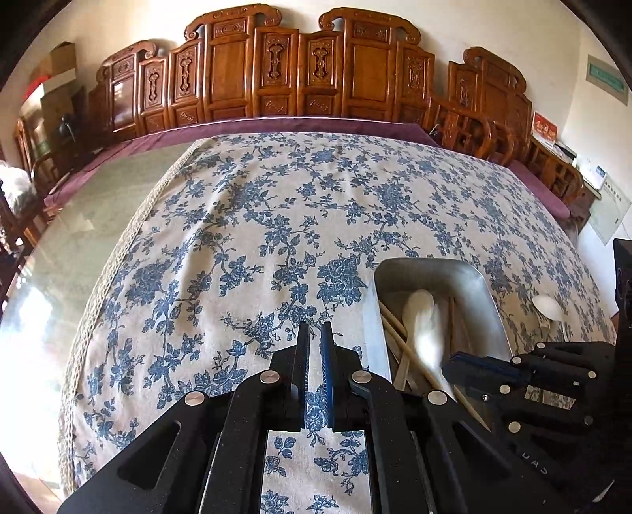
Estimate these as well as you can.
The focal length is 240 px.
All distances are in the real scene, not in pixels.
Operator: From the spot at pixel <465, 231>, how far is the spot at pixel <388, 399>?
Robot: 35.6 cm
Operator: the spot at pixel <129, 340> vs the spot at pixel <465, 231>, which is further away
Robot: the spot at pixel <465, 231>
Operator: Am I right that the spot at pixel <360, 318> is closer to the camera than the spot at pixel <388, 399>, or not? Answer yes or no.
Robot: no
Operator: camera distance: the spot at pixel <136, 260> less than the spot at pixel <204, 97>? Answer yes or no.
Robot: yes
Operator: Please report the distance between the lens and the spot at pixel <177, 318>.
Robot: 21.6 cm
